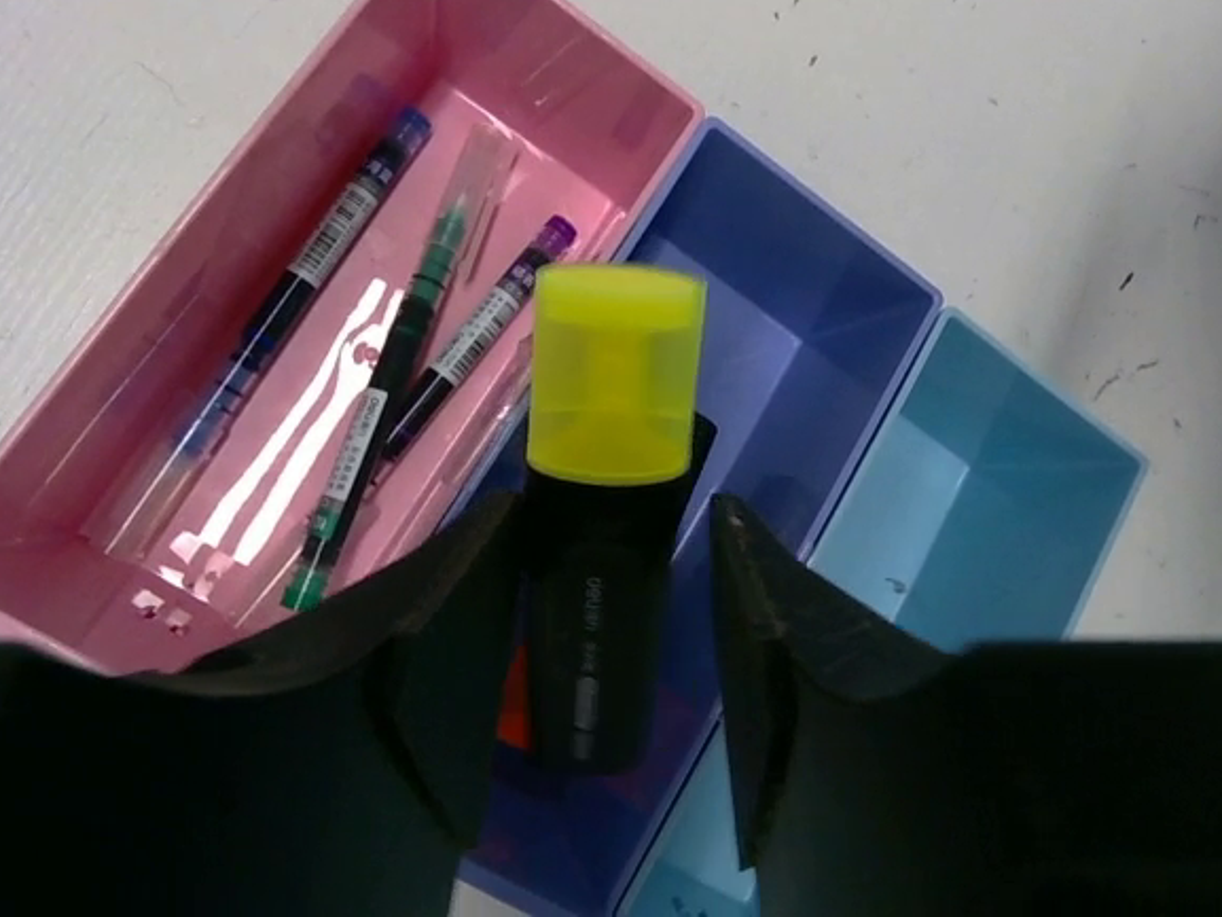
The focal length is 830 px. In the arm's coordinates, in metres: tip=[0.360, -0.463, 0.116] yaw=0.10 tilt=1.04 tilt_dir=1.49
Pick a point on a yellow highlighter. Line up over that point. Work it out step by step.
Yellow highlighter: pixel (619, 439)
Where the gripper would land: (612, 510)
Offset right in the picture ≈ -0.006 m
Offset up in the picture ≈ 0.011 m
Picture right, in the arm's axes = (cos(yaw), sin(yaw)) = (cos(0.10), sin(0.10)) = (0.995, 0.100)
Picture up, in the arm's axes = (-sin(yaw), cos(yaw)) = (-0.100, 0.995)
Move = offset right × picture right + offset up × picture up = -0.006 × (0.995, 0.100) + 0.011 × (-0.100, 0.995) = (-0.007, 0.010) m
Goal = tip + move = (0.360, -0.463) + (-0.007, 0.010) = (0.353, -0.453) m
Distance to move = √((-0.007)² + 0.010²) = 0.012 m
Lined up to begin with (within 0.02 m)? 0.012 < 0.02, so yes
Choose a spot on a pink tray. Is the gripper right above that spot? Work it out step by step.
Pink tray: pixel (454, 32)
Where the gripper would land: (612, 510)
Offset right in the picture ≈ -0.028 m
Offset up in the picture ≈ 0.125 m
Picture right, in the arm's axes = (cos(yaw), sin(yaw)) = (cos(0.10), sin(0.10)) = (0.995, 0.100)
Picture up, in the arm's axes = (-sin(yaw), cos(yaw)) = (-0.100, 0.995)
Move = offset right × picture right + offset up × picture up = -0.028 × (0.995, 0.100) + 0.125 × (-0.100, 0.995) = (-0.040, 0.122) m
Goal = tip + move = (0.360, -0.463) + (-0.040, 0.122) = (0.320, -0.341) m
Distance to move = √((-0.040)² + 0.122²) = 0.128 m
Lined up (within 0.02 m)? 0.128 ≥ 0.02, so no
